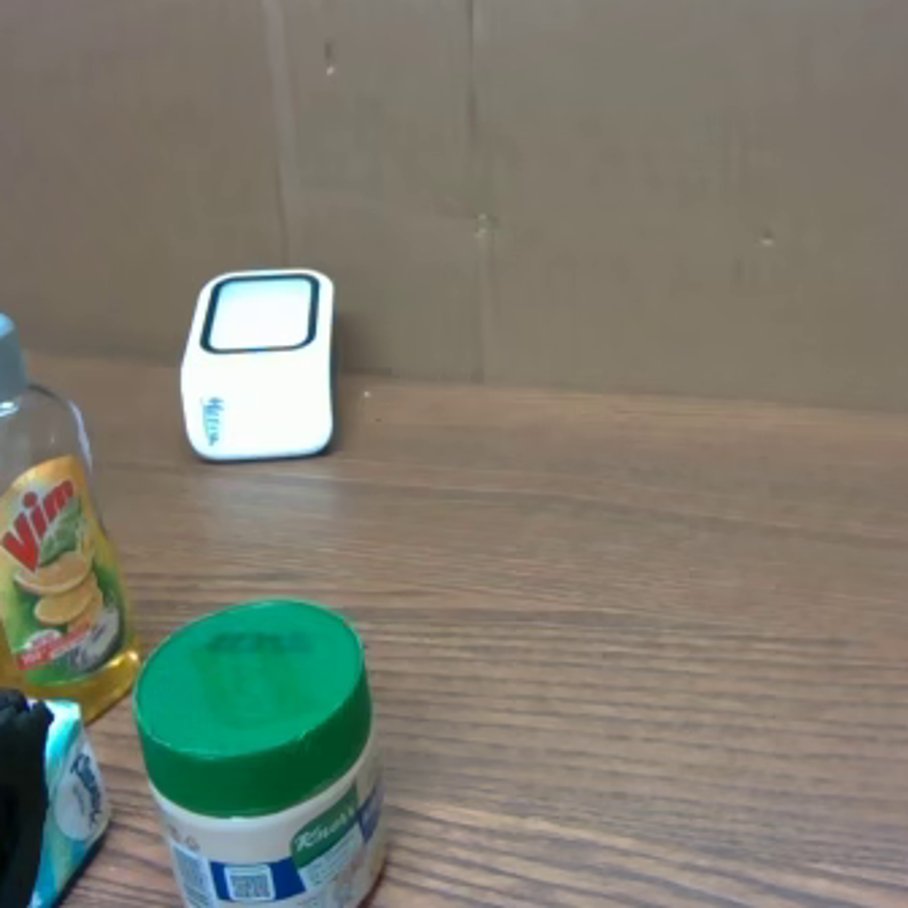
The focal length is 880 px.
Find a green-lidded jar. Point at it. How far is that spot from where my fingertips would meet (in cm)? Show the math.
Where the fingertips would meet: at (506, 740), depth ≈ 9.5 cm
Green-lidded jar: at (255, 690), depth ≈ 24.7 cm
Ahead = object depth − fingertip depth = 24.7 − 9.5 = 15.2 cm
Right of the fingertips ≈ -7.1 cm
Down from the fingertips ≈ 4.2 cm
Straight-line distance = √(ahead² + right² + down²) = √(15.2² + (-7.1)² + 4.2²) = 17.3 cm
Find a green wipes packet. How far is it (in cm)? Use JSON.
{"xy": [74, 828], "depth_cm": 28.1}
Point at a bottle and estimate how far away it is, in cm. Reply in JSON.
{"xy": [20, 547], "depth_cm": 30.9}
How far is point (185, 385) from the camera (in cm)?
53.0
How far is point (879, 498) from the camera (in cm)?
49.5
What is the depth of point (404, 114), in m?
0.590
